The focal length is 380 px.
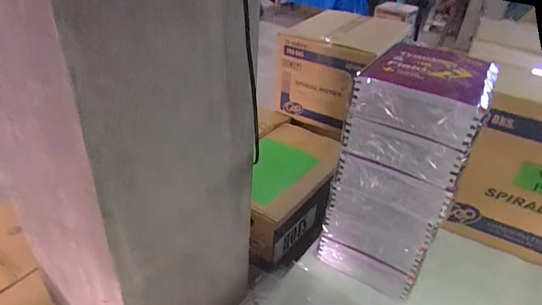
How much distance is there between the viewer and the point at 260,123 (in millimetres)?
1254

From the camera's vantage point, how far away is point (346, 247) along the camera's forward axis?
620 millimetres

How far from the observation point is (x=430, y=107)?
46.2cm

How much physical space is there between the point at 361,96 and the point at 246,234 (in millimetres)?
306

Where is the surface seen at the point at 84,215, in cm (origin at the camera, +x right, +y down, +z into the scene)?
(-20.8, 7.1, 42.6)

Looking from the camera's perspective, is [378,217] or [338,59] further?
[338,59]

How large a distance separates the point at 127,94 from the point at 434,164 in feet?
1.203

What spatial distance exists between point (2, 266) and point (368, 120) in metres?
1.065

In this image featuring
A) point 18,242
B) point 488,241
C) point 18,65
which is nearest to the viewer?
point 18,65

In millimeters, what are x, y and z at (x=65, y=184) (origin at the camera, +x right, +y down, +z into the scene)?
(-224, 35, 416)

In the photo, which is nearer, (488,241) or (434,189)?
(434,189)

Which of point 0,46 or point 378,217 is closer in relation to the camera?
point 0,46

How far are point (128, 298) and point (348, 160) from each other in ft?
1.141

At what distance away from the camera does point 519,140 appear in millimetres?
601

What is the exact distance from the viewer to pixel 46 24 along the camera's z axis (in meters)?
0.279

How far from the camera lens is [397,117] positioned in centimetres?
49.5

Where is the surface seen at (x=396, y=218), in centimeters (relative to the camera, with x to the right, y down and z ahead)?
(18.1, 9.5, 54.8)

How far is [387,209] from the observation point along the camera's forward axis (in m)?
0.556

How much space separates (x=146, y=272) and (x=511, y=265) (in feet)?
2.004

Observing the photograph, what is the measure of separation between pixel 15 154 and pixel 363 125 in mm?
442

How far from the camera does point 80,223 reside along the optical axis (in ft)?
1.457

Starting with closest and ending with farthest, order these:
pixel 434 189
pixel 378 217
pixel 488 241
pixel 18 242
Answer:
pixel 434 189 < pixel 378 217 < pixel 488 241 < pixel 18 242

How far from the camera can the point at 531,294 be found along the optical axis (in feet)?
2.009
